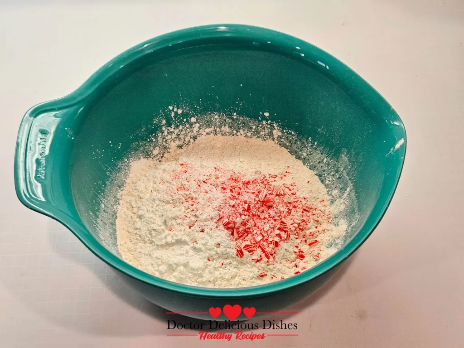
Q: From the spot at (x=389, y=171), how far is the bowl handle at (x=42, y=159) in millimetres?
A: 260 millimeters.
Q: Estimate the true distance between the spot at (x=177, y=58) and the spot at (x=5, y=232). Use millimetres.
A: 219 millimeters.
Q: Tell me the distance from the camera to the spot at (x=177, y=82). Use millimetres.
A: 559 millimeters.
Q: Pick the nearer of the bowl handle and the spot at (x=177, y=58).
A: The bowl handle.
Q: Tell me the distance from the camera to the spot at (x=5, y=232). Use millimetres.
A: 550 millimeters.
Q: what is distance of the spot at (x=389, y=171) to the camera
Use millimetres.
A: 459 millimeters.
